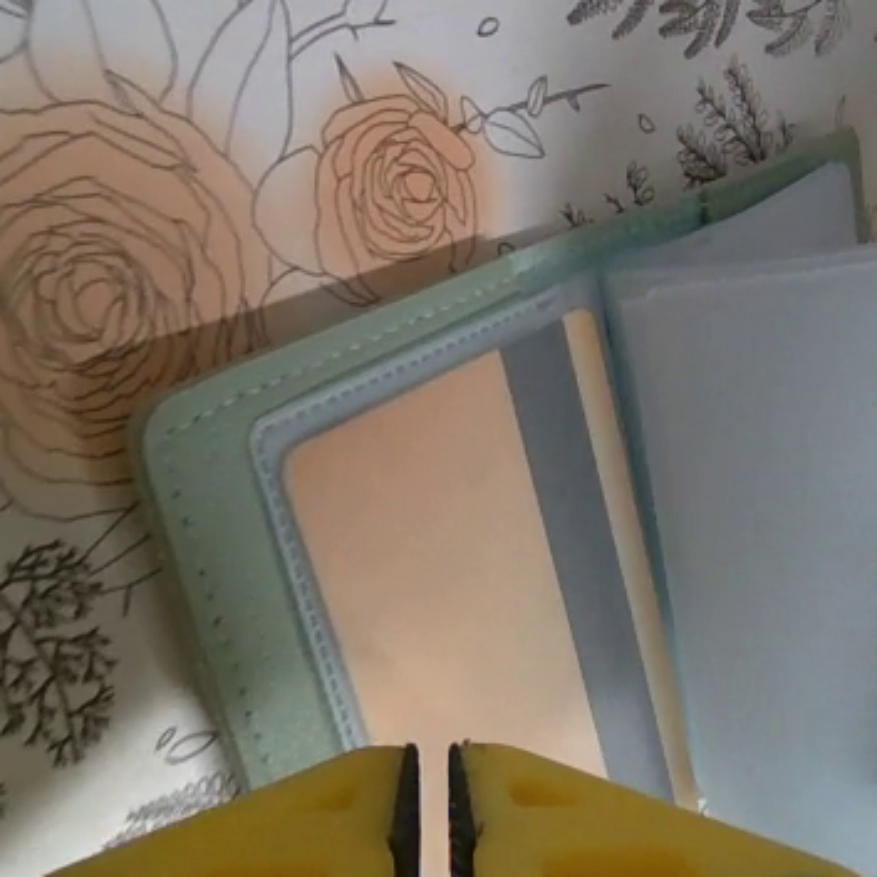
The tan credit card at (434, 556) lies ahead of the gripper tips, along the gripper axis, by 3 centimetres.
